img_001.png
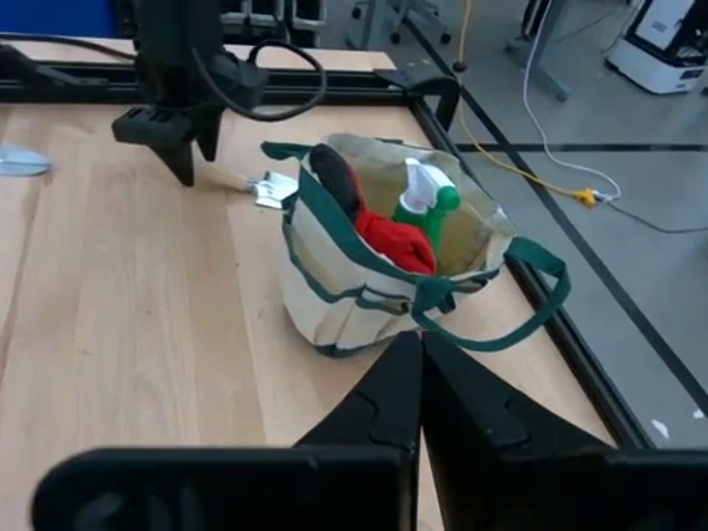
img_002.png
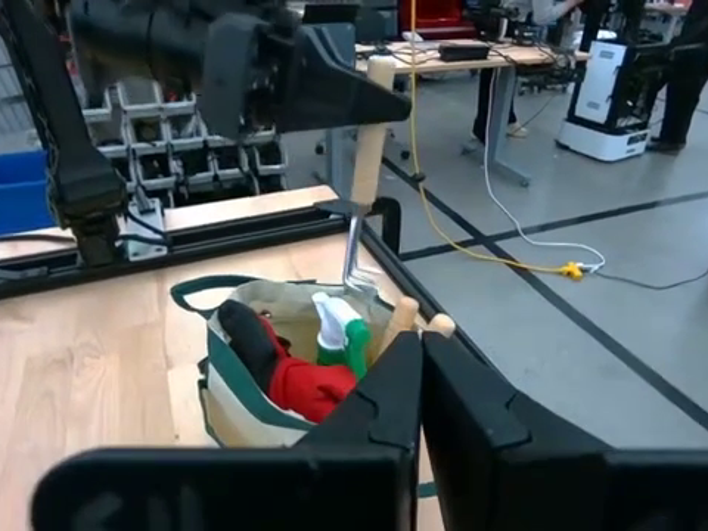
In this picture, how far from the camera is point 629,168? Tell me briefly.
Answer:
327.4 centimetres from the camera.
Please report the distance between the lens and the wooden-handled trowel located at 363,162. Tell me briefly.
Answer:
About 31.0 centimetres.
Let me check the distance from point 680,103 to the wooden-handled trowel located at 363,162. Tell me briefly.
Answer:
I get 402.2 centimetres.
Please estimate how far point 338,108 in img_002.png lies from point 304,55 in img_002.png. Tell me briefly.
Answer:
My estimate is 3.6 centimetres.
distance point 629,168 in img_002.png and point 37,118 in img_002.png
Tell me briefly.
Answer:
Just about 361.4 centimetres.
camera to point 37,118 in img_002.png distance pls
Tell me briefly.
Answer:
Roughly 54.1 centimetres from the viewpoint.
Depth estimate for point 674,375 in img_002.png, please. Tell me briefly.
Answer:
About 164.1 centimetres from the camera.
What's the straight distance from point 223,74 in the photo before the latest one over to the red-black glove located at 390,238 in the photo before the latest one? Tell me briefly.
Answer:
Just about 23.4 centimetres.
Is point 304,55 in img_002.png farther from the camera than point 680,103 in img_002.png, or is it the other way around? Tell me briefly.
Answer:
Probably point 680,103 in img_002.png.
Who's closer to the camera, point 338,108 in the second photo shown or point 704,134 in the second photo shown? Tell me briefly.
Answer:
It looks like point 338,108 in the second photo shown is nearer.
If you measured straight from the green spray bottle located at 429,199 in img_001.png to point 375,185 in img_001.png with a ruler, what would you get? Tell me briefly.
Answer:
Close to 8.6 centimetres.
